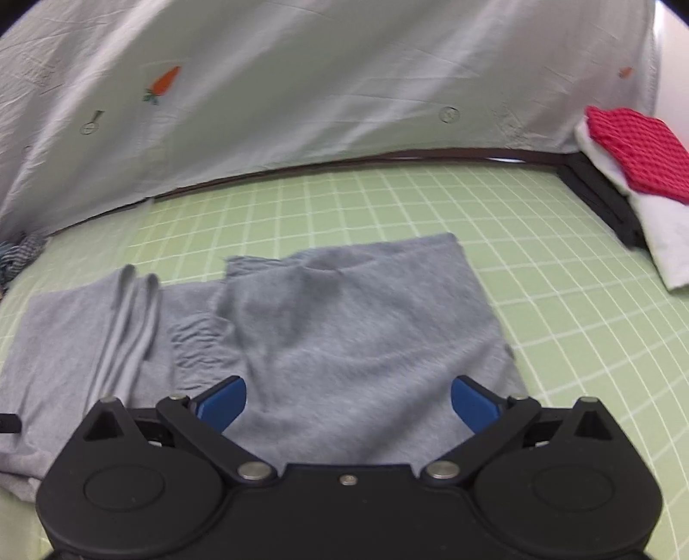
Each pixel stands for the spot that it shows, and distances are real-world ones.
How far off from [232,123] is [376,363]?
1.299ft

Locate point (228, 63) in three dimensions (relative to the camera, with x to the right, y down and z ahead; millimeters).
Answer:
(-168, -319, 324)

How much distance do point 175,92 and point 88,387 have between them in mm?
400

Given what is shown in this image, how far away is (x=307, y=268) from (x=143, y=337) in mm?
156

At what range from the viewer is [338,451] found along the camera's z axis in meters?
0.17

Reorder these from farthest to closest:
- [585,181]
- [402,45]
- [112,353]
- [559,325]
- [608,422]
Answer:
[585,181]
[402,45]
[559,325]
[112,353]
[608,422]

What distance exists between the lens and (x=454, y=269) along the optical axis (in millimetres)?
267

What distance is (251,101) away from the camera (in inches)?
14.69

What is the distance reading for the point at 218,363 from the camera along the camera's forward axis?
21.7 cm

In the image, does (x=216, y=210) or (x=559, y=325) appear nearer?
(x=559, y=325)

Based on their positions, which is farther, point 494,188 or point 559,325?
point 494,188

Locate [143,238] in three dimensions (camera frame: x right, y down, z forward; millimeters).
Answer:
(-287, -83, 368)

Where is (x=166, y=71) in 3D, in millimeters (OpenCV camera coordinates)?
(-264, -325, 312)

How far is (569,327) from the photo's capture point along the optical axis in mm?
240

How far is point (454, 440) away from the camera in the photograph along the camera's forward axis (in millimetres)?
168

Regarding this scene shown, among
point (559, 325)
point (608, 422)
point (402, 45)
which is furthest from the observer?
point (402, 45)

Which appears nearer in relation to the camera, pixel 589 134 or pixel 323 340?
pixel 323 340

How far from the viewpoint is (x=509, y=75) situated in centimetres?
35.6

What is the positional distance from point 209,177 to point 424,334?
0.41m

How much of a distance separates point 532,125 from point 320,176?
374mm

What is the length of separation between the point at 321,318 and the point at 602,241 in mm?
393

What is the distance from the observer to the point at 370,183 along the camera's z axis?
433mm

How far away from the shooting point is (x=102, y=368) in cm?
19.9
